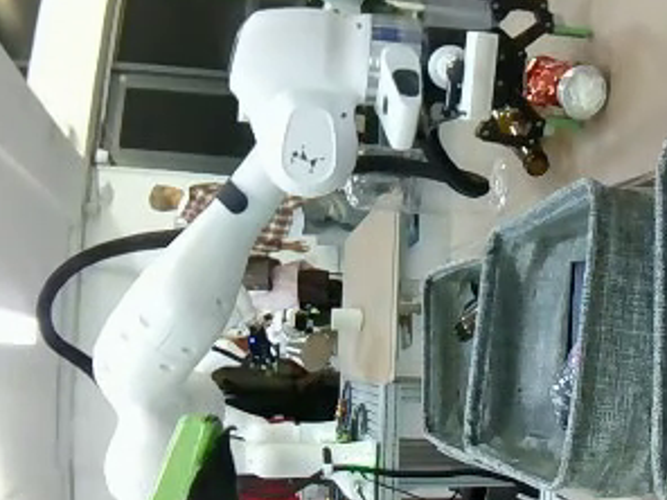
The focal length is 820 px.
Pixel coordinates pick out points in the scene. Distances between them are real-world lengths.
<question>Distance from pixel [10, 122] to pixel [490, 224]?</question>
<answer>Around 3.76 m</answer>
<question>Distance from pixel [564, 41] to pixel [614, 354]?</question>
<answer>Around 0.45 m</answer>
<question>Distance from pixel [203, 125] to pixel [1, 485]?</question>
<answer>Around 2.65 m</answer>
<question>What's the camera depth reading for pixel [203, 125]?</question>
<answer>Around 5.40 m</answer>
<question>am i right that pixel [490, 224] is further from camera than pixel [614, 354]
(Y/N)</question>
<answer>Y</answer>
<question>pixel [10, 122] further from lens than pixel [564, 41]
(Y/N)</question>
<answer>Y</answer>
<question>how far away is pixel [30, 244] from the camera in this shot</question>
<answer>Around 4.69 m</answer>
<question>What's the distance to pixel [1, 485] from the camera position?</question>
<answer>Around 4.08 m</answer>
